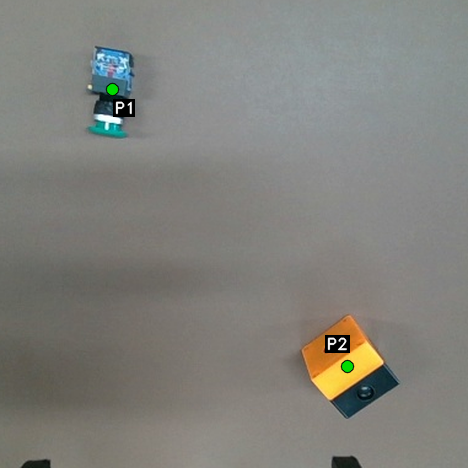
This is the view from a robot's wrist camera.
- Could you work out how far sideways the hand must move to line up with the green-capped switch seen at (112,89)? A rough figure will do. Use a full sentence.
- The off-center distance of the green-capped switch seen at (112,89) from the gripper centerline is 9 cm to the left.
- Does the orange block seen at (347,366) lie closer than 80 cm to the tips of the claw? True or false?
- true
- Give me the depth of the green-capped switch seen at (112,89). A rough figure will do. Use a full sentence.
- By my estimate, the green-capped switch seen at (112,89) is 45 cm from the camera.
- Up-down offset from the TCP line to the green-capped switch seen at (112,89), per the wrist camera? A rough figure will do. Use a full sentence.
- On the wrist cam picture, the green-capped switch seen at (112,89) is away from where the fingers aim, vertically, by 22 cm up.
